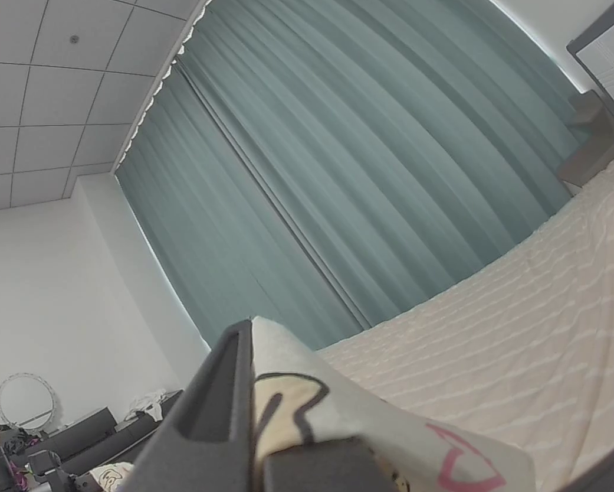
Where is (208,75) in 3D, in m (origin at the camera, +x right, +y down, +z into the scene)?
(-0.738, -1.295, 2.014)

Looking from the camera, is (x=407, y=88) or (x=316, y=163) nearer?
(x=407, y=88)

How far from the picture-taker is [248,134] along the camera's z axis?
2013mm

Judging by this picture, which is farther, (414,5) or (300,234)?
(300,234)

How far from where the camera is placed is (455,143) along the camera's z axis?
148.1cm

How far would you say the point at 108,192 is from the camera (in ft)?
9.304

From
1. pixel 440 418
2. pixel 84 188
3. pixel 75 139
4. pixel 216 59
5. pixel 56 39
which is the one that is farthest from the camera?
pixel 84 188

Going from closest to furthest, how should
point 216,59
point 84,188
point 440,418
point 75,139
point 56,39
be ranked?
point 440,418
point 56,39
point 216,59
point 75,139
point 84,188

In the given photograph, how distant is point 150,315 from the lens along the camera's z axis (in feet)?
8.670

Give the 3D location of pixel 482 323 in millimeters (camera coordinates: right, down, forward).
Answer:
(567, 269, 967)

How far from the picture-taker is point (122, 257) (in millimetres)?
2674

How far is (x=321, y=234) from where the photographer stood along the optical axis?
2004 millimetres

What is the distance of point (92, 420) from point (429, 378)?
2.351 m

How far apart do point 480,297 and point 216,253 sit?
1.971 metres

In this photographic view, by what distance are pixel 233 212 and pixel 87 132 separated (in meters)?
1.607

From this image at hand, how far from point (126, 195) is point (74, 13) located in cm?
208.6

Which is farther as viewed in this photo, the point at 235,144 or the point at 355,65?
the point at 235,144

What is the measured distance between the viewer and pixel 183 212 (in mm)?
2567

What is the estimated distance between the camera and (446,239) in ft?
5.466

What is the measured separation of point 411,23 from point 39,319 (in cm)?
359.3

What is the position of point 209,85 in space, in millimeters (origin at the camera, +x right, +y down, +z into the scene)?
(-730, -1216, 2038)

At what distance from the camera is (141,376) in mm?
2617

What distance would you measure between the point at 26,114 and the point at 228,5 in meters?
1.818
